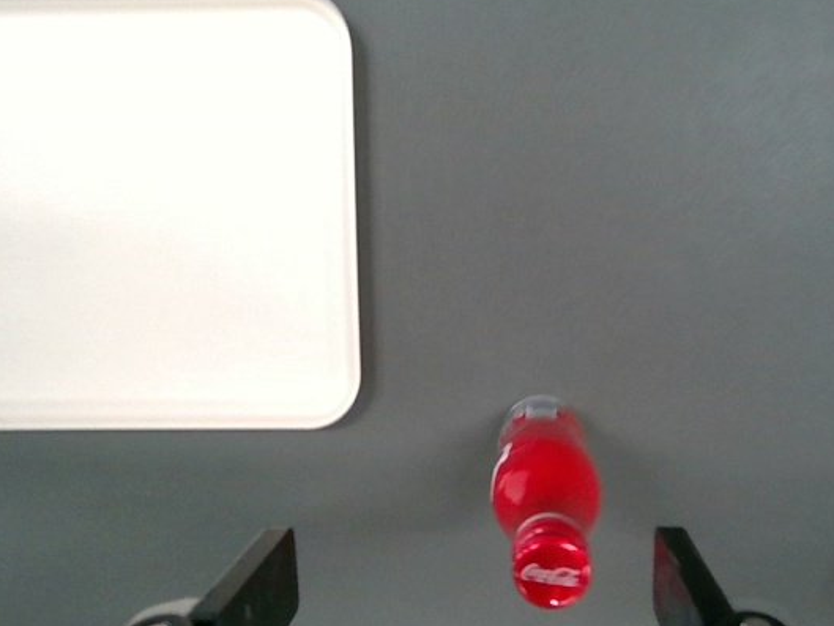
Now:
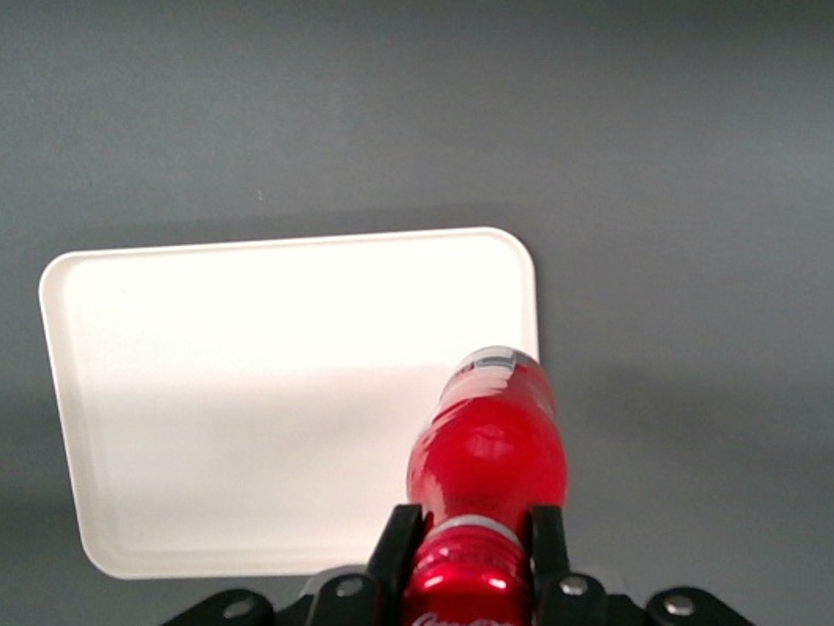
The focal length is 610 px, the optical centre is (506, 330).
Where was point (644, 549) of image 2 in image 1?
[483, 419]
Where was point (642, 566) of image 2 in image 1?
[481, 441]
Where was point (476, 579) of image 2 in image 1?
moved
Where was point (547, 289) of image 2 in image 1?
[371, 87]
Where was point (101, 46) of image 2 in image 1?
out of view
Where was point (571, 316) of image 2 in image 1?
[398, 121]
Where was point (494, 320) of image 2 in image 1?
[305, 121]
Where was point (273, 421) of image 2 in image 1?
[34, 238]
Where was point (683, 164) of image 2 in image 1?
out of view
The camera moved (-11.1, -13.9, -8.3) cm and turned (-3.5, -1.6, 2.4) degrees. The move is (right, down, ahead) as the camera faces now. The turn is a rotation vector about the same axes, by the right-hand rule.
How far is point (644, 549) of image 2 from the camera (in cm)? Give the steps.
Same point in image 1: (483, 419)
Lens distortion: small
With the camera's turn undone = (483, 419) rotated by (3.5, 1.6, -2.4) degrees = (503, 382)
Disparity in y = 382 - 549 = -167 px
Pixels from centre = 382 - 330 = 52 px
Depth = (focal length · move down - pixels from centre · move ahead) / disparity = (610 · (-13.9) - 52 · (-8.3)) / (-167) = (-8479 - (-431.6)) / (-167) = -8047.4 / (-167) = 48.2 cm
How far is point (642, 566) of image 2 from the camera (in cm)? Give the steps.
Same point in image 1: (481, 441)
Lens distortion: small
With the camera's turn undone = (481, 441) rotated by (3.5, 1.6, -2.4) degrees = (502, 403)
Disparity in y = 403 - 566 = -163 px
Pixels from centre = 403 - 330 = 73 px
Depth = (focal length · move down - pixels from centre · move ahead) / disparity = (610 · (-13.9) - 73 · (-8.3)) / (-163) = (-8479 - (-605.9)) / (-163) = -7873.1 / (-163) = 48.3 cm
